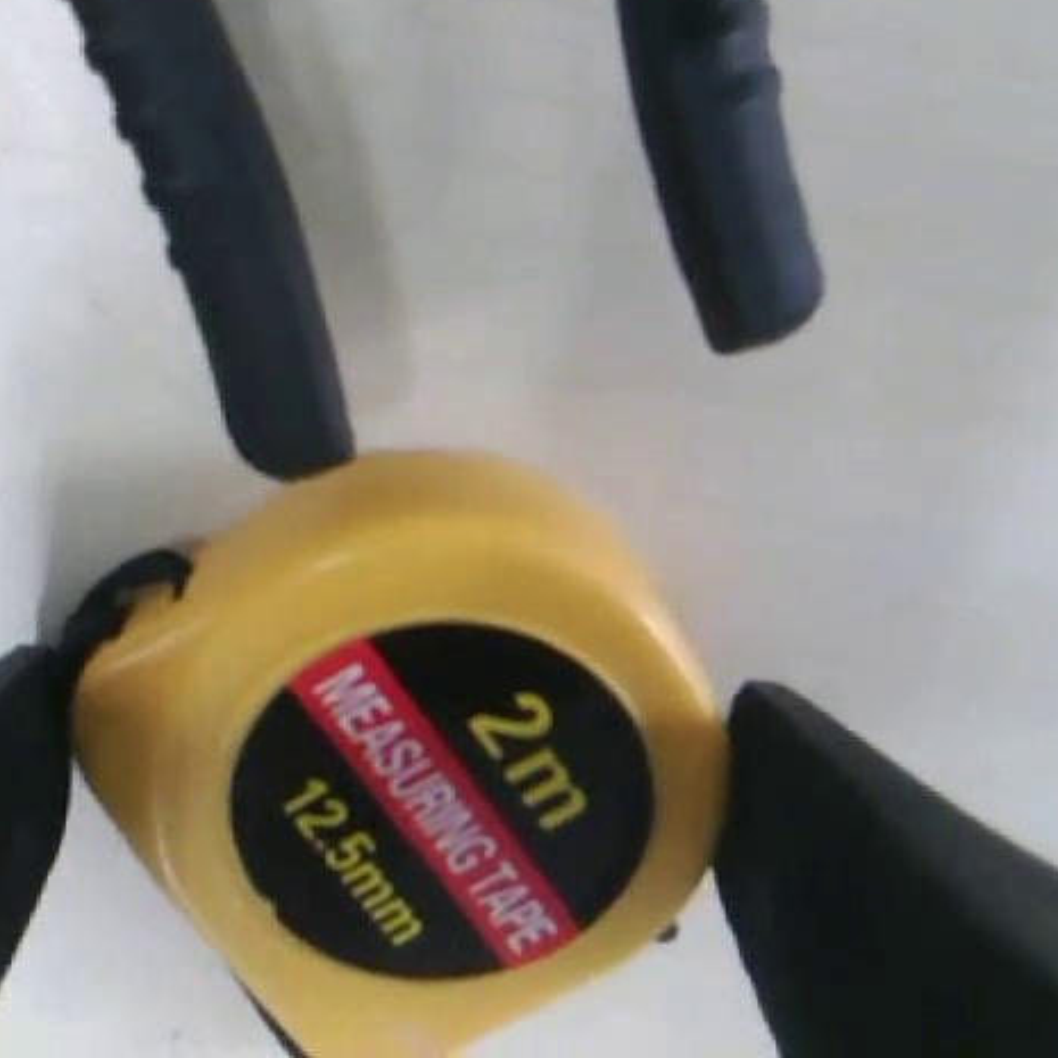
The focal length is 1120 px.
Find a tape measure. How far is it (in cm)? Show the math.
Location: (408, 740)
Edge pixels: (255, 515), (573, 984)
Apparent size = sqrt((573 - 255)^2 + (984 - 515)^2) = 567 px
Real size ≈ 5.7 cm
Depth = focal length * real size / apparent size = 1120 * 5.7 / 567 = 11.3 cm
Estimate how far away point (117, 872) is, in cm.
13.4
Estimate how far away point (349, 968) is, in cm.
11.4
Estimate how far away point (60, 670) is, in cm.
11.3
